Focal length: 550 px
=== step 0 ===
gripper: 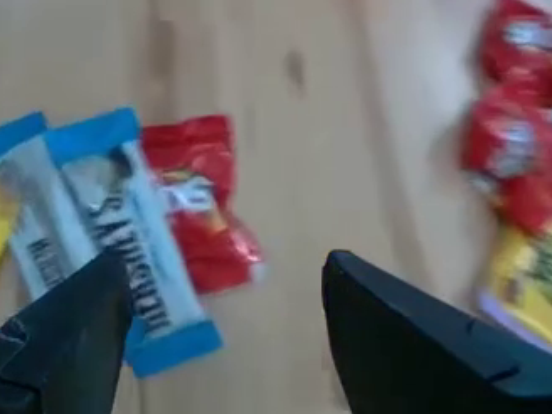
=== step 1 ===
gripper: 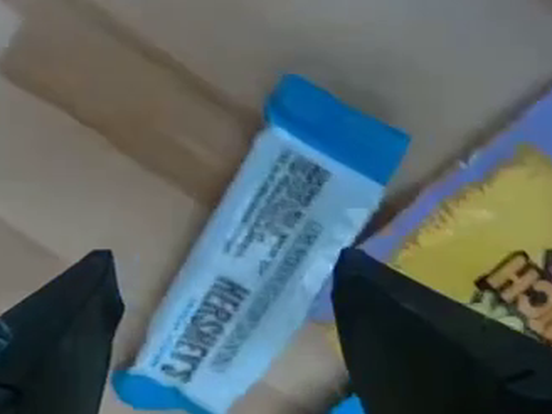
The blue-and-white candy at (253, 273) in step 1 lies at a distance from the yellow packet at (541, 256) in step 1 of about 6.9 cm.
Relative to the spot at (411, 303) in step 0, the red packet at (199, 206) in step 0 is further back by 12.7 cm.
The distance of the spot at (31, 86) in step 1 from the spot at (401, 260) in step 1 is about 9.4 cm.
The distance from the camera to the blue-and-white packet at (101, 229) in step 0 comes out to 18.9 cm.
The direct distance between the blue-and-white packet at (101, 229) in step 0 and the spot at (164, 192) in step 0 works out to 2.9 cm.
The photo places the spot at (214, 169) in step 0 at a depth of 22.1 cm.
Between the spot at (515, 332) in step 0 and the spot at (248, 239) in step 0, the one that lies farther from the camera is the spot at (515, 332) in step 0.
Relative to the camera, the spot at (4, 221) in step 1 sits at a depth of 12.3 cm.
